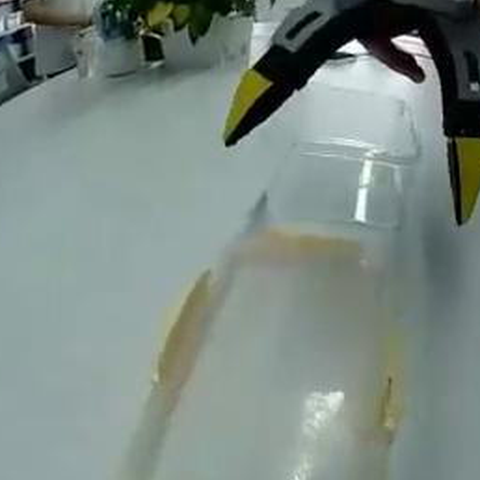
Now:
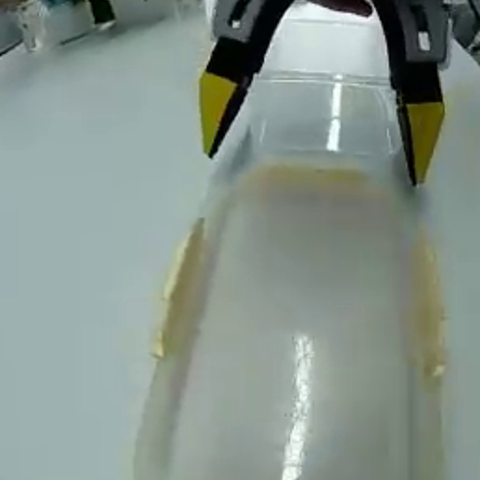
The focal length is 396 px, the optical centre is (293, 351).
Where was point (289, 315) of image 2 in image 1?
[271, 364]
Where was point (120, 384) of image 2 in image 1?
[121, 401]
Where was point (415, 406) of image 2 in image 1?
[368, 454]
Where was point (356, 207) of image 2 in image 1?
[348, 275]
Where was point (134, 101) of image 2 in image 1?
[170, 149]
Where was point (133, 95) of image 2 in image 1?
[170, 143]
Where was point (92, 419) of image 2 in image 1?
[93, 426]
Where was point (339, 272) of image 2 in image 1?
[321, 332]
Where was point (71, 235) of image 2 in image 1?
[98, 267]
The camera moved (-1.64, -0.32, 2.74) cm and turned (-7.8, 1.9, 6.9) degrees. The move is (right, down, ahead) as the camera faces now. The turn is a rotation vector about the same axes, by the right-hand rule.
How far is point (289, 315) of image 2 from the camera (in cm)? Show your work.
Match in image 1: (271, 364)
Lens distortion: small
With the camera's turn undone = (271, 364) rotated by (7.8, -1.9, -6.9) degrees = (256, 313)
Shift in x = 256 - 289 = -33 px
Pixels from centre = 256 - 293 = -37 px
Depth = (focal length × move right - pixels from centre × move ahead) / shift = (396 × (-1.64) - (-37) × 2.74) / (-33) = (-649.44 - (-101.38)) / (-33) = -548.06 / (-33) = 16.6 cm
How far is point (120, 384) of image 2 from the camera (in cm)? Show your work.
Match in image 1: (121, 401)
Lens distortion: too large to triangulate
Depth by eye ≈ 15.7 cm
